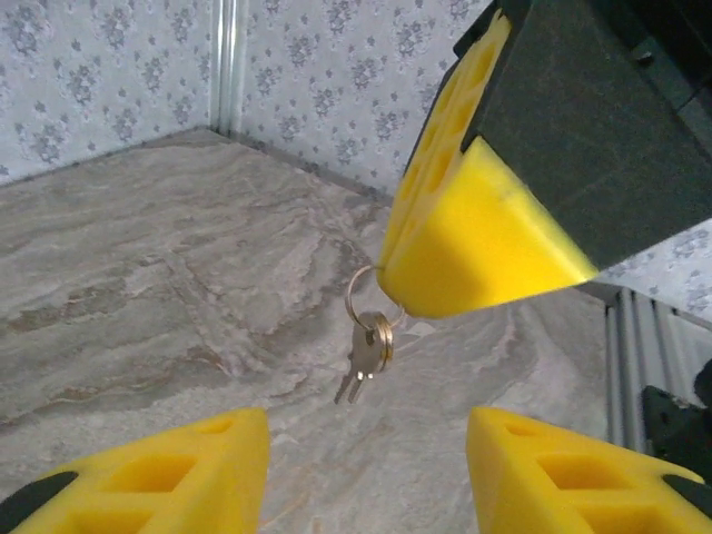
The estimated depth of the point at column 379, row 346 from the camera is 10 centimeters.
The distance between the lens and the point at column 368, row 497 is 32 centimeters.
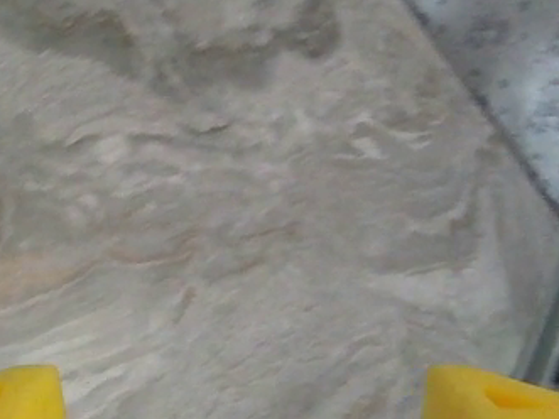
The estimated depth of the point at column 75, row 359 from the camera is 29 centimeters.
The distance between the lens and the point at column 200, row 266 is 36 centimeters.
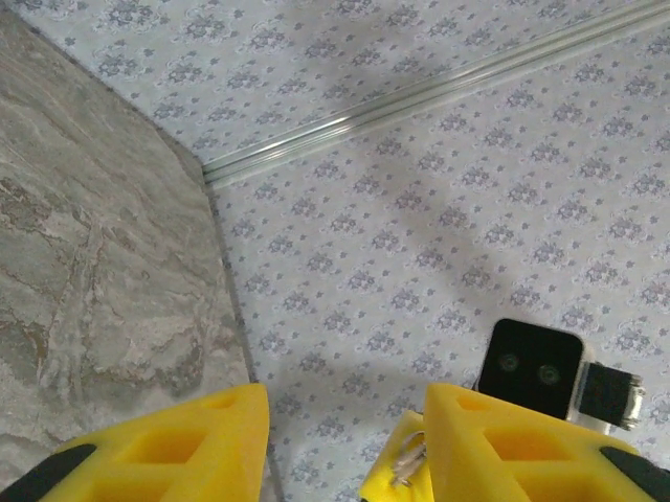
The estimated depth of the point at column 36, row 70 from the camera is 43 centimeters.
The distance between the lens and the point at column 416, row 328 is 73 centimeters.
